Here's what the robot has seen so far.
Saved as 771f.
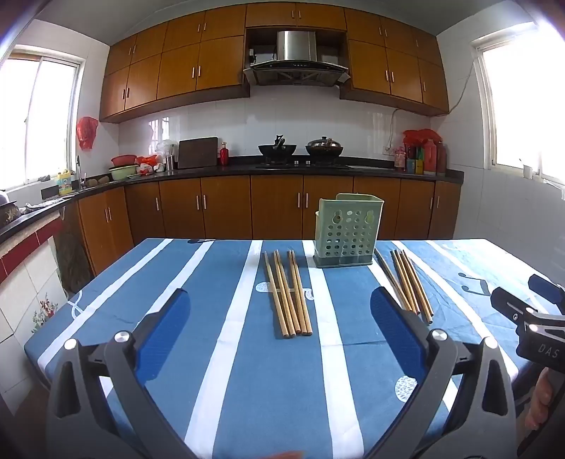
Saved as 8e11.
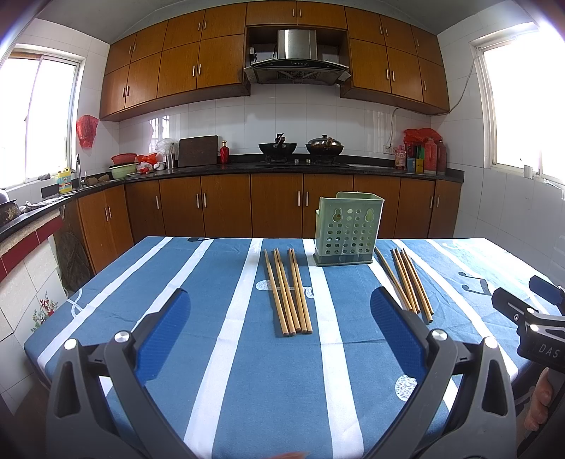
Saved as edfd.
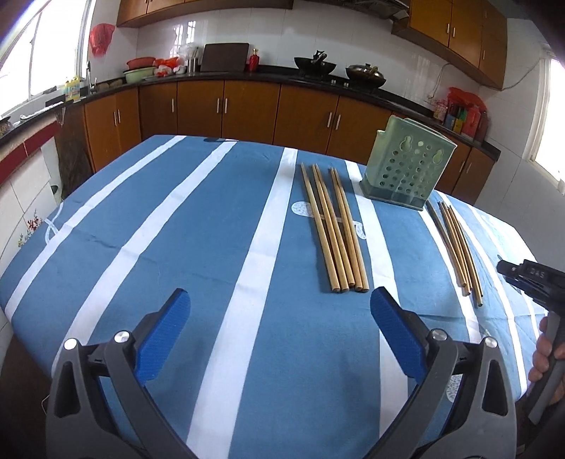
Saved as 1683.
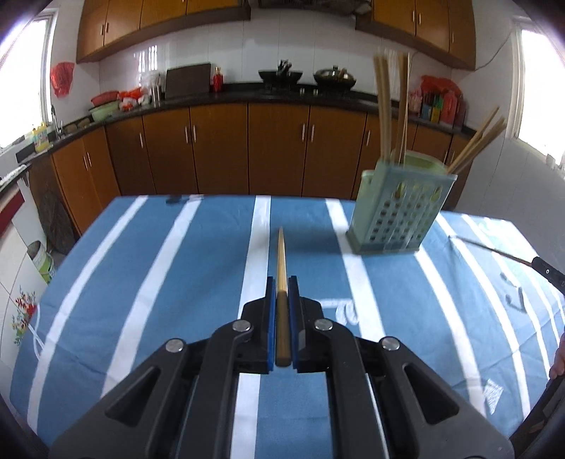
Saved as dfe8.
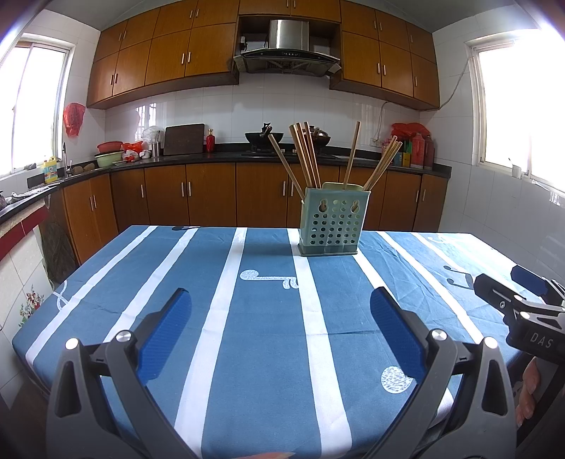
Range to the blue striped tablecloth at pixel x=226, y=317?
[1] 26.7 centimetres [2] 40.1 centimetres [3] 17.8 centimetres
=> 1
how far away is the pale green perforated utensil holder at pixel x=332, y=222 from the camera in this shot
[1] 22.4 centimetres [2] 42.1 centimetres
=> 2
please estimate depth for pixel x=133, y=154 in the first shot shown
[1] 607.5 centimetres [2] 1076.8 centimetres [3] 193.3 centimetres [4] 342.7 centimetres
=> 3
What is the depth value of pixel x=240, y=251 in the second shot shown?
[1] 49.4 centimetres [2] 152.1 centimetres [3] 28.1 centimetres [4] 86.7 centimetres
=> 1
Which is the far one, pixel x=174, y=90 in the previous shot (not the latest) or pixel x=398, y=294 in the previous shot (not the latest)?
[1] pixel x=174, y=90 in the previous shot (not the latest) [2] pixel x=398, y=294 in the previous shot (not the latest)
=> 1
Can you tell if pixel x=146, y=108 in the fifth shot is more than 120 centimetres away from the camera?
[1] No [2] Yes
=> 2
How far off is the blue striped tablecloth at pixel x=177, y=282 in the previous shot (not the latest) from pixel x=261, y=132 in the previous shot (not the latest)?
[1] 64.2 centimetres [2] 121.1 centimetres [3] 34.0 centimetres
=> 2
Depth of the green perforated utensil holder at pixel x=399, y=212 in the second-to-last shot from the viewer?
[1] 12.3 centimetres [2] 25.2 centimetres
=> 2
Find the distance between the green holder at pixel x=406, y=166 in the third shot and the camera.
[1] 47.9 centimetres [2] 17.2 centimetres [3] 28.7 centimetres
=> 3
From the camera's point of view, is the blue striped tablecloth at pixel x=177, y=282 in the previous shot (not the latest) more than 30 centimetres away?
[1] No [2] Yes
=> 1
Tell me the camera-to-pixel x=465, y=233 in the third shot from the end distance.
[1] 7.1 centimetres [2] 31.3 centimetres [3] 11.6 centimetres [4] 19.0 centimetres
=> 2
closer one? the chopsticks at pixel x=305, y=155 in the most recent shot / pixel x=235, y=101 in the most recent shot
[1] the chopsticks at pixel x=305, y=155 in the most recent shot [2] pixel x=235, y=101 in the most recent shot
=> 1
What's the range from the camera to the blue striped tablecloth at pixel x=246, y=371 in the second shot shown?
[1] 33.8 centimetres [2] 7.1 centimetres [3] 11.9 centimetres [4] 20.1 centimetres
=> 4
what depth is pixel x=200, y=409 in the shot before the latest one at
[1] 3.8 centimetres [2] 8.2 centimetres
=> 1
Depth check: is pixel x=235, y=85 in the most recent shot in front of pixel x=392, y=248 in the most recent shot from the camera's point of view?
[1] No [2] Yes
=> 1
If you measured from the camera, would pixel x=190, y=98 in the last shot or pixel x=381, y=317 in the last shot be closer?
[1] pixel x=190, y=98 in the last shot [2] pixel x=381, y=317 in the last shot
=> 2
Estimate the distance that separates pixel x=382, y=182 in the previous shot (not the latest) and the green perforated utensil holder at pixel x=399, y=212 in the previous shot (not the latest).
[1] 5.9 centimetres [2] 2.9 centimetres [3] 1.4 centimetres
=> 1
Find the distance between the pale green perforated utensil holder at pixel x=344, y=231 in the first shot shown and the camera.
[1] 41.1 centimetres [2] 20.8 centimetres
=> 1
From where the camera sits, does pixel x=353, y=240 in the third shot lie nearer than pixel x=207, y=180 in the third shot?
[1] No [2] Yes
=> 2
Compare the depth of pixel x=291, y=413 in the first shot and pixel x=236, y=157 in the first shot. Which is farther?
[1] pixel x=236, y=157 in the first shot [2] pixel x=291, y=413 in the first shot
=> 1
